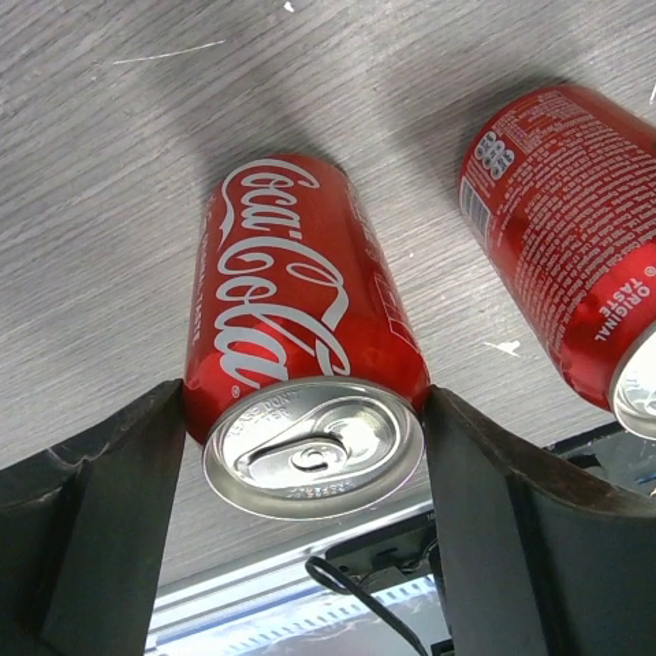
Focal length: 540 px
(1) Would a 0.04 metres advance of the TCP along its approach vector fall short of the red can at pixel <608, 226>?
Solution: Nope.
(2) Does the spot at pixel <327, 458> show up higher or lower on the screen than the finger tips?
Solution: Lower.
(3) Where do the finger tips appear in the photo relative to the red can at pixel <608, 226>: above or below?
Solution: Below.
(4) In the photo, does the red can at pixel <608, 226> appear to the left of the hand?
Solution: Nope.
